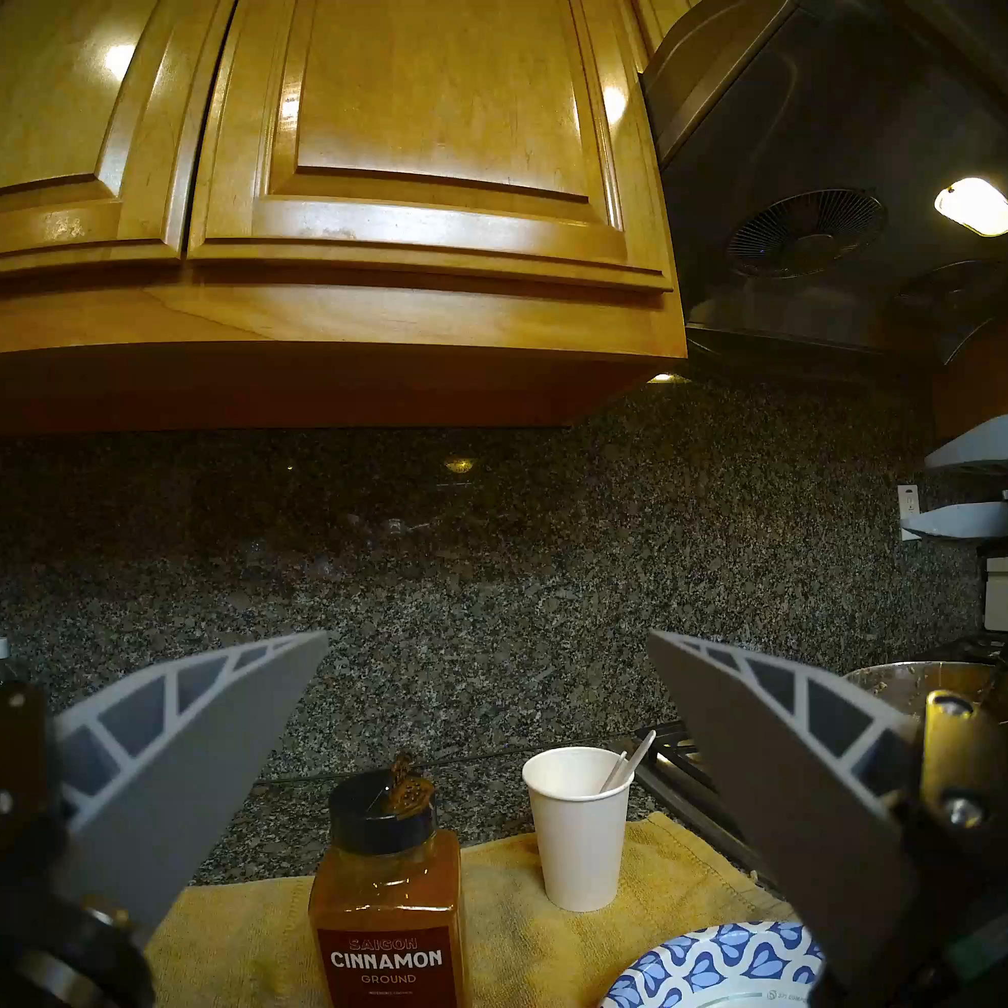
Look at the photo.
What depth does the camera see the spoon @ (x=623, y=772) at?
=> approximately 36.5 centimeters
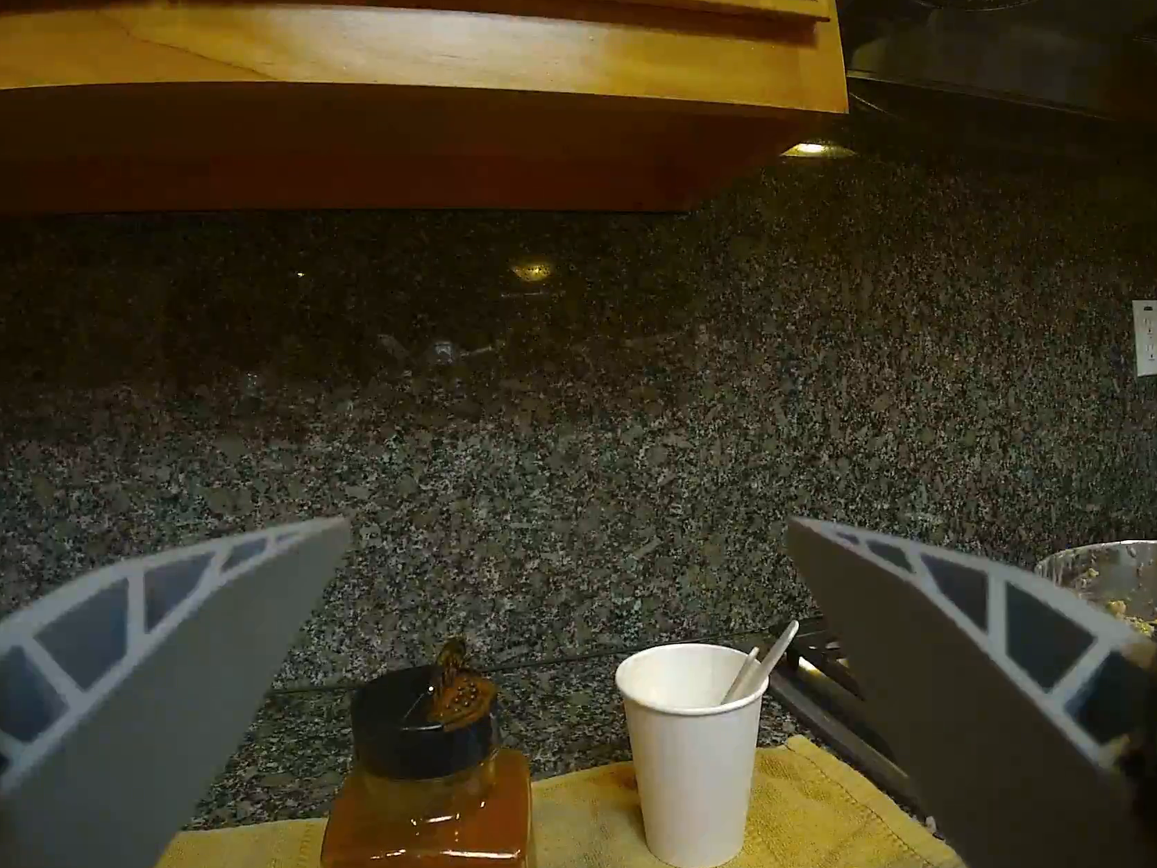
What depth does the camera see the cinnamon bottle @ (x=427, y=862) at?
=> approximately 21.1 centimeters
